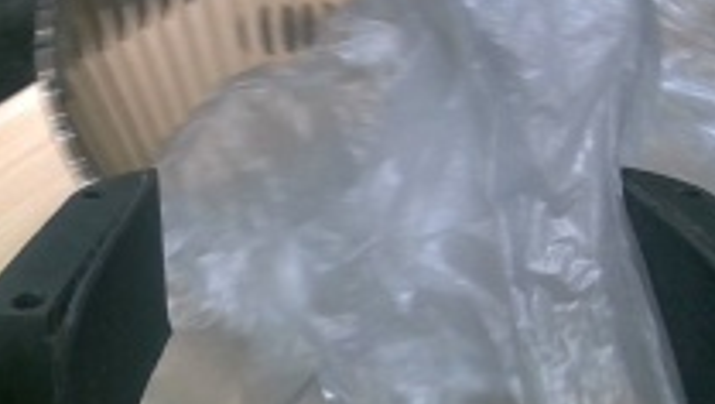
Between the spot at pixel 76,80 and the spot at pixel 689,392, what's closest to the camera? the spot at pixel 689,392
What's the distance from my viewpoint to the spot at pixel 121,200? roughly 8.7 centimeters
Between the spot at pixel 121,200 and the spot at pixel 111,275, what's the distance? roughly 1.3 centimeters
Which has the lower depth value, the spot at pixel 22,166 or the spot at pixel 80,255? the spot at pixel 80,255
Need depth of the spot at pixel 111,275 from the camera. roughly 7.7 centimeters
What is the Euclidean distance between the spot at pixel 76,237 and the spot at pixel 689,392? roughly 6.7 centimeters
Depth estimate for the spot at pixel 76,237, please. roughly 7.8 centimeters
